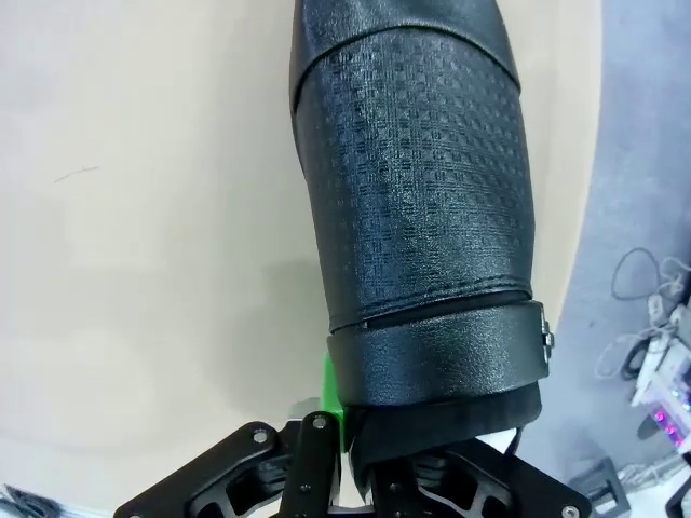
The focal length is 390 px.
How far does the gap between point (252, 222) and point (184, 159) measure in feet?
0.136

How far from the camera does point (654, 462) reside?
2193 millimetres

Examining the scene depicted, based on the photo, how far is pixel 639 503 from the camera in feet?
6.929

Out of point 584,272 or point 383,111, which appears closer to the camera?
point 383,111

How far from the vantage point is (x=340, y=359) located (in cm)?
10.4

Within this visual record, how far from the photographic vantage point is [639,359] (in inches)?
60.66

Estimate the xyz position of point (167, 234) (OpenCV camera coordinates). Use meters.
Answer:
(-0.083, -0.015, 0.169)

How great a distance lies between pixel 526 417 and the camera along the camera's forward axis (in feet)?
0.290

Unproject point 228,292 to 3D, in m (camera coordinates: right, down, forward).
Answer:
(-0.058, 0.013, 0.186)

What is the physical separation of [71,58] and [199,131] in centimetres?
7.4

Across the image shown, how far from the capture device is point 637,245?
4.053ft

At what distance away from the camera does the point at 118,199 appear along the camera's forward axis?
159 mm

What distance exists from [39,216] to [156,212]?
0.072m

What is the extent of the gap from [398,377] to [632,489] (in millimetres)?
3639

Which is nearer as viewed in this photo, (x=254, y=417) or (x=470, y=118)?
(x=470, y=118)

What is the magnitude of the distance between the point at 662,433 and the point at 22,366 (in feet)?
10.745

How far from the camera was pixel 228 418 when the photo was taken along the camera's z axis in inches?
8.98

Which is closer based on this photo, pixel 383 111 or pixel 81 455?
pixel 383 111

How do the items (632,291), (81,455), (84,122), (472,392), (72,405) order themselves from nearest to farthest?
1. (472,392)
2. (84,122)
3. (72,405)
4. (81,455)
5. (632,291)

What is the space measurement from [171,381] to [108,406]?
64 millimetres

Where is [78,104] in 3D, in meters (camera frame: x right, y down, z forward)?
(-0.119, -0.072, 0.136)

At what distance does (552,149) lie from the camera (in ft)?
0.535

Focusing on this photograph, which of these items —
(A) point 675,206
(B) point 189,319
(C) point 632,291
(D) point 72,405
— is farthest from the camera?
(C) point 632,291
